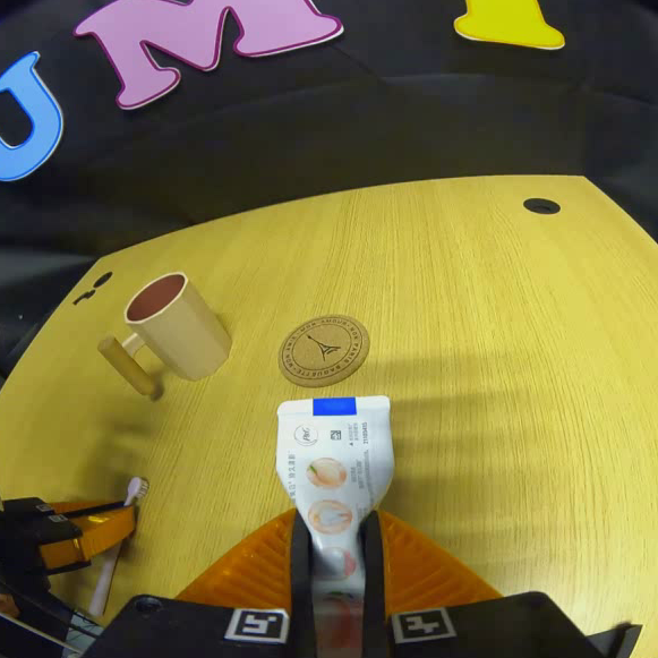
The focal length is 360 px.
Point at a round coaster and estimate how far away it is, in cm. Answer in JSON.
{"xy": [324, 347], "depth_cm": 34.5}
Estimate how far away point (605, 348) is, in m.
0.248
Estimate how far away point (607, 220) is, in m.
0.355
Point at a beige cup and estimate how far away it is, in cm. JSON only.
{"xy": [173, 322], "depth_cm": 31.4}
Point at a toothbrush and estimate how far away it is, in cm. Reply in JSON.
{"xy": [137, 486], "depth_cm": 28.3}
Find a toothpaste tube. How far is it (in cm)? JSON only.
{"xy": [334, 429], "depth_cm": 13.6}
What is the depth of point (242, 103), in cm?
40.9
